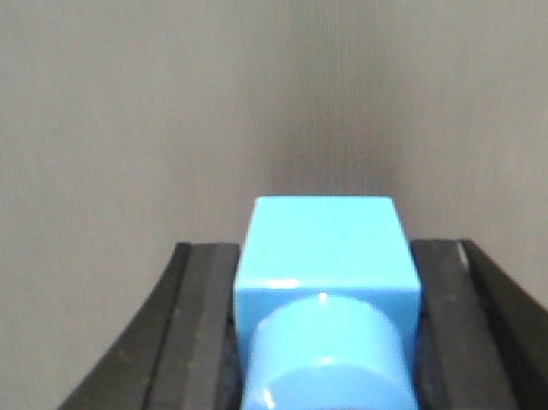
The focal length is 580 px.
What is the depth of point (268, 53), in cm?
29.1
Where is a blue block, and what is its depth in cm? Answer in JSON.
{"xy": [328, 290], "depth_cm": 8.7}
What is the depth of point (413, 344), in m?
0.089
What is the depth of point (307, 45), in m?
0.293
